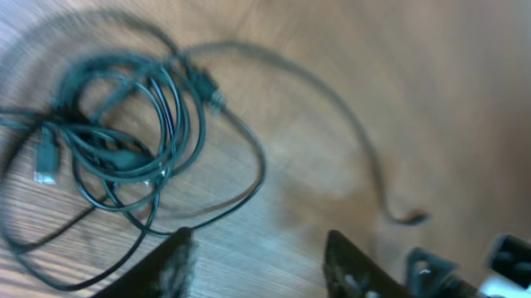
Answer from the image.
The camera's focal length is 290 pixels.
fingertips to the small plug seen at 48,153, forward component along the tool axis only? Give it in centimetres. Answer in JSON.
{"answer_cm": 6.8}
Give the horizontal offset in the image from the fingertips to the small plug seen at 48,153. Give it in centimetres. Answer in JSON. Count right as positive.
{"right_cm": -11.7}
